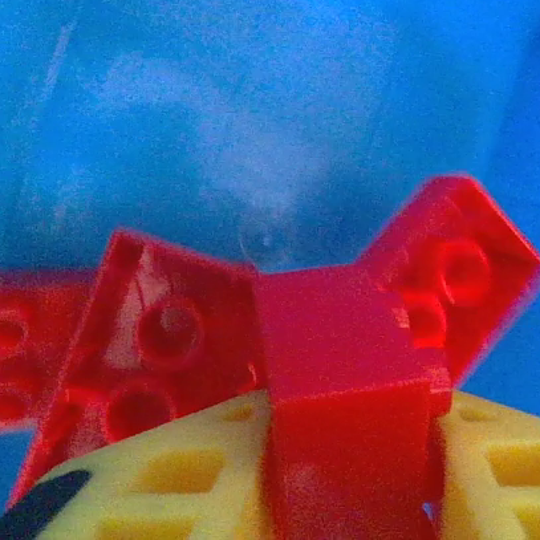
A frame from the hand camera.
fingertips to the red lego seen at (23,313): Left 0.073m / up 0.004m / forward 0.025m.
